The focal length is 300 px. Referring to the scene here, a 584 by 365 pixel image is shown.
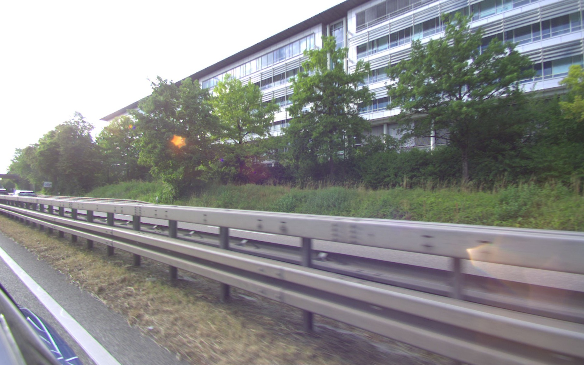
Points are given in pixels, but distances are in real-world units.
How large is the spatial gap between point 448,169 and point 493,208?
25.8 feet

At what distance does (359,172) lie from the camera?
24.1 metres

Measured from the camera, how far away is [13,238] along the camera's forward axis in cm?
902

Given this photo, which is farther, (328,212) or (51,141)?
(51,141)

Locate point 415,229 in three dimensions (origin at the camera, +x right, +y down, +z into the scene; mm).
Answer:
(5805, 2121, 13824)

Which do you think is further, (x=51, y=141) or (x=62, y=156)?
(x=51, y=141)

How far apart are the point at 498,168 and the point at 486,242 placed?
39.9 ft

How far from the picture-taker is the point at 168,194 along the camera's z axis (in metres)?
31.0

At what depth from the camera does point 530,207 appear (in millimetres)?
11786

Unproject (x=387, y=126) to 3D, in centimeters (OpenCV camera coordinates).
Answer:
(1174, -628, 3549)

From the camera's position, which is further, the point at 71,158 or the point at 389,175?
the point at 71,158

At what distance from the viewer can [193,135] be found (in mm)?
29050

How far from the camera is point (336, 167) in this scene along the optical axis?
26.8m

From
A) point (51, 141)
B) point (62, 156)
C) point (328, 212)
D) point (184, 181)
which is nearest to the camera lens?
point (328, 212)

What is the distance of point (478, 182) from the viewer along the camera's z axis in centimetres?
1927

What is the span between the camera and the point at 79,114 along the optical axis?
52.4 meters

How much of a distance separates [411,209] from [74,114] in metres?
57.7

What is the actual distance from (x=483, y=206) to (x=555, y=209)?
2.38 m

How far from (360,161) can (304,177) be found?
529 cm

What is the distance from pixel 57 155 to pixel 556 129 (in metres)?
66.9

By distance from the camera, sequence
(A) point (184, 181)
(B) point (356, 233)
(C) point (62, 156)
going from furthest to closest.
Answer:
(C) point (62, 156) > (A) point (184, 181) > (B) point (356, 233)

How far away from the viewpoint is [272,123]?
1319 inches

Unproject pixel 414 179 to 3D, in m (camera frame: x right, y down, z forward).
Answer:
(8.93, -0.10, 21.32)
